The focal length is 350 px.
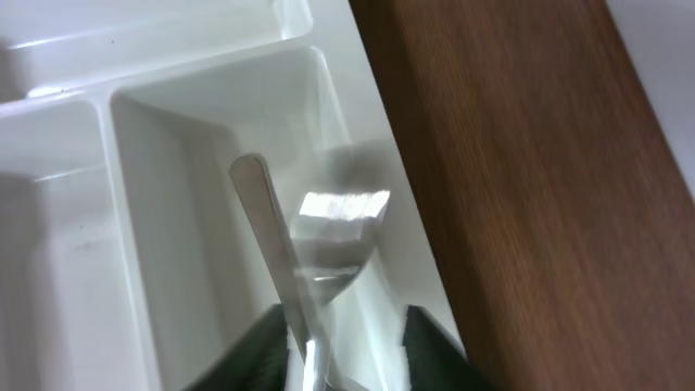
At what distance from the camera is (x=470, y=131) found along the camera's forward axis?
214 mm

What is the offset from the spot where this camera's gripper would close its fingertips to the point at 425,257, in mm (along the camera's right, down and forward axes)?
(34, -8, 52)

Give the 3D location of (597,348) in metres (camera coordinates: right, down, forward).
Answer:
(0.138, 0.084, 0.189)

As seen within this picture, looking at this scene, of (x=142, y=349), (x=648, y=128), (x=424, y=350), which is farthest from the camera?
(x=648, y=128)

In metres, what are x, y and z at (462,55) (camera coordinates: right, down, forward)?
(0.076, -0.089, 0.226)

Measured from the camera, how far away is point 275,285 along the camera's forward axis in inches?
7.22

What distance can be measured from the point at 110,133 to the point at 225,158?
0.191ft

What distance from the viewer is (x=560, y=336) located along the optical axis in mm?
190

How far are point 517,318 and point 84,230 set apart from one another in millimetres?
239

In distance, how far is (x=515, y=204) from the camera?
0.672 feet

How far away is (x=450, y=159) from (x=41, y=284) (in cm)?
23.1

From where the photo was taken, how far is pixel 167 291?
15.2cm

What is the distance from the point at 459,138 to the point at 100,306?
0.22 metres

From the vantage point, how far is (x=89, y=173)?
7.53 inches

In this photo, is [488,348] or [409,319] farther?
[488,348]

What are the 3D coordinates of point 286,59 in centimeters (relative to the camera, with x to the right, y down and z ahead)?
(-2.8, -6.5, 16.9)

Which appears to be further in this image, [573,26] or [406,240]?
[573,26]

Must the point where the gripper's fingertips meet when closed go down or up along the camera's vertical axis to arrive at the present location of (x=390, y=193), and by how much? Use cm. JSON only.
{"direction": "up", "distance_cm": 3.5}

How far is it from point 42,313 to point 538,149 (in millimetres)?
288

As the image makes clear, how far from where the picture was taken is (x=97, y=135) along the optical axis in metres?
0.17

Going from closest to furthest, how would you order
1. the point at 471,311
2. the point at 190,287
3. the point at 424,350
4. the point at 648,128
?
1. the point at 424,350
2. the point at 190,287
3. the point at 471,311
4. the point at 648,128

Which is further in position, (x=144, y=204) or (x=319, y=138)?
(x=319, y=138)

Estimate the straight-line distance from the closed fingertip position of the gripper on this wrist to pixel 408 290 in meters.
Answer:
0.06

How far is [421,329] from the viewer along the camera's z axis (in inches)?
3.05

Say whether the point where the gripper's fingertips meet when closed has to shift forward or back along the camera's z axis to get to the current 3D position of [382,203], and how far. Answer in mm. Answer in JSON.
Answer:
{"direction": "forward", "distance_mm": 57}

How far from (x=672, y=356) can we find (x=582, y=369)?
2.05 inches

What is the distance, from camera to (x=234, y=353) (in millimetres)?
66
